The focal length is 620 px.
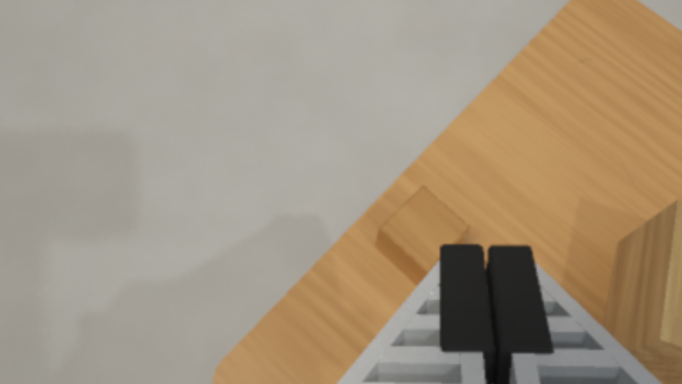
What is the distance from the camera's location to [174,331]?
23.4cm

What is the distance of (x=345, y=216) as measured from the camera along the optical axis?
0.825 feet

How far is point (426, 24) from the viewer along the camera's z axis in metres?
0.29

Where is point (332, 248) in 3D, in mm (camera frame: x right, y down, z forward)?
(-3, 22, 245)

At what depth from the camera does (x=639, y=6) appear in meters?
0.29

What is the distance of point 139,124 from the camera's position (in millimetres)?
265

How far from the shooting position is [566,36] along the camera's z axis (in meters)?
0.29

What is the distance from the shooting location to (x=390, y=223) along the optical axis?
224 mm

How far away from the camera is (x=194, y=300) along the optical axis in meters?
0.24

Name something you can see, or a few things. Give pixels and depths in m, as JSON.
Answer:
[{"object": "block", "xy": [419, 234], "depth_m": 0.222}]
